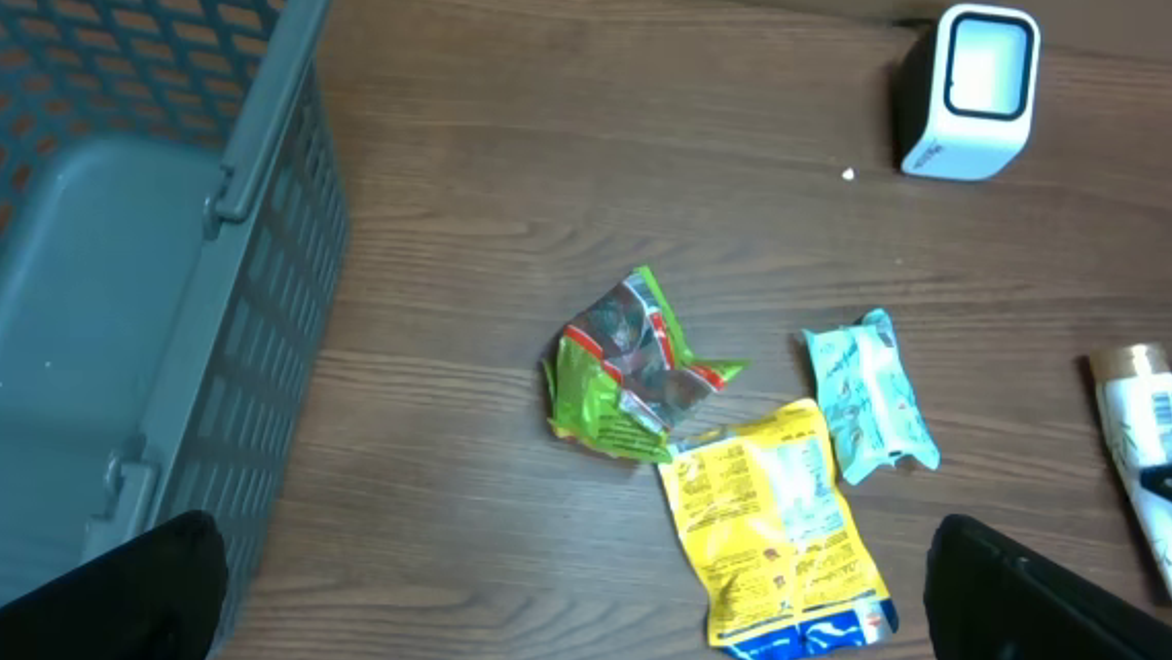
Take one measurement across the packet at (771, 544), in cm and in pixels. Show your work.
Actual size ~ 12.5 cm
Edge pixels: (695, 571), (850, 517)
Size in the image = sqrt((850 - 695)**2 + (571 - 517)**2) = 164 px
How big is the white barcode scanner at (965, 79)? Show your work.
Actual size ~ 14.2 cm
Edge pixels: (955, 179), (973, 6)
Size in the image = sqrt((973 - 955)**2 + (179 - 6)**2) = 174 px
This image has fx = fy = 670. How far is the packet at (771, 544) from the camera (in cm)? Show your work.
Depth = focal length * actual size / size in the image = 670 * 12.5 / 164 = 51.1 cm
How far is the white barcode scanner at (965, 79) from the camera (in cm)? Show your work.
Depth = focal length * actual size / size in the image = 670 * 14.2 / 174 = 54.7 cm
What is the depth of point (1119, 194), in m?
0.615
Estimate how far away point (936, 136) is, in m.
0.550
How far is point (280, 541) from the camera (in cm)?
46.9
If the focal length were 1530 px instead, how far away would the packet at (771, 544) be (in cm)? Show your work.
Depth = focal length * actual size / size in the image = 1530 * 12.5 / 164 = 116.6 cm
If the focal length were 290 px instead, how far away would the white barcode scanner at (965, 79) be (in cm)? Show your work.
Depth = focal length * actual size / size in the image = 290 * 14.2 / 174 = 23.7 cm
